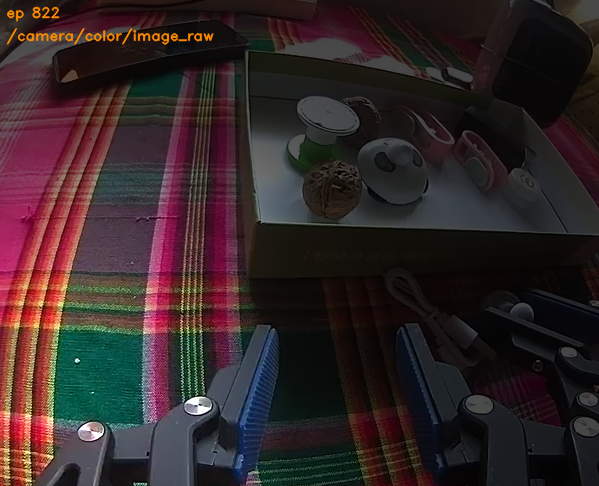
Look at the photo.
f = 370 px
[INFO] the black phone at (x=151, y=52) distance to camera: 9 inches
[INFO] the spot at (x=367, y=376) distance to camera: 5 inches
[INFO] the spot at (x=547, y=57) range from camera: 10 inches
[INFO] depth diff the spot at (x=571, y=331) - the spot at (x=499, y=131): -4 inches
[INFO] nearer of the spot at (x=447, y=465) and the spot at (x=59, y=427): The spot at (x=447, y=465)
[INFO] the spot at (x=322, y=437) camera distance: 5 inches
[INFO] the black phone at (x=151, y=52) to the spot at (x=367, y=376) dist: 10 inches
